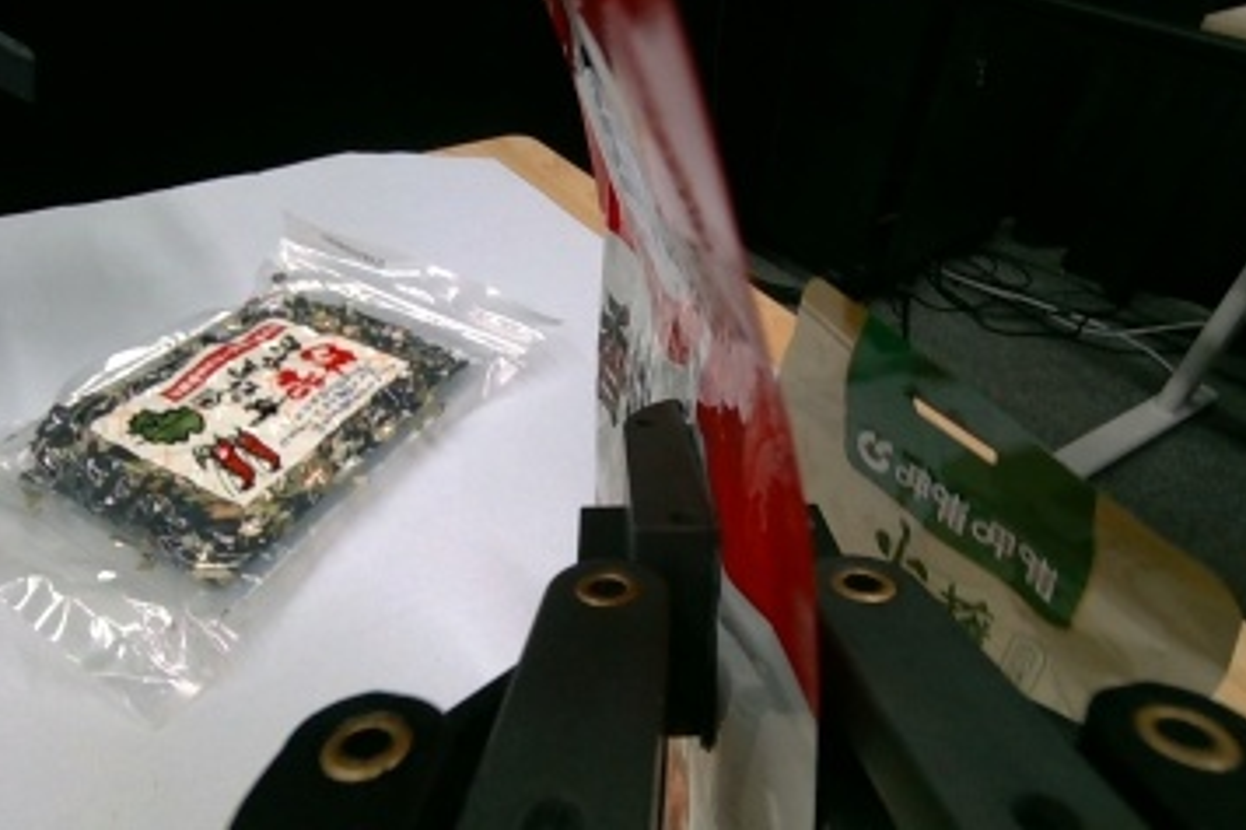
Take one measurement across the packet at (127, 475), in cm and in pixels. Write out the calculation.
Real span ~ 26.4 cm
Opposite edges: (1, 600), (359, 246)
Apparent span = sqrt((359 - 1)**2 + (600 - 246)**2) = 503 px
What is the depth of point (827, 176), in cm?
162.3
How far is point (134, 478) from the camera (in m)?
0.34
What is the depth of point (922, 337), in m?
1.70
